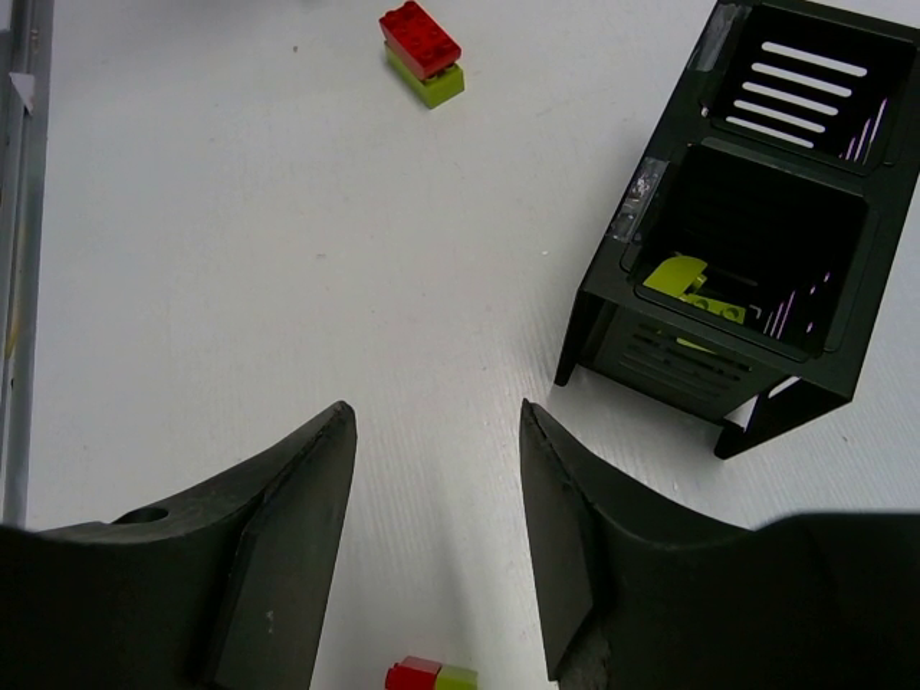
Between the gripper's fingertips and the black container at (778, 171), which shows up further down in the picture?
the gripper's fingertips
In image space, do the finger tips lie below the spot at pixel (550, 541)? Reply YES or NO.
NO
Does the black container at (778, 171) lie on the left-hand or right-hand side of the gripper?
right
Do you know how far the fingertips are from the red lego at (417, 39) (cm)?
around 35 centimetres
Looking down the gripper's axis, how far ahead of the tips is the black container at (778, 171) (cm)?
around 13 centimetres
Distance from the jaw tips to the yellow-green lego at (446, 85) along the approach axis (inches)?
around 13 inches
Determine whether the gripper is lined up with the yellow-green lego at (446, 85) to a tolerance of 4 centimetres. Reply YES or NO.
NO
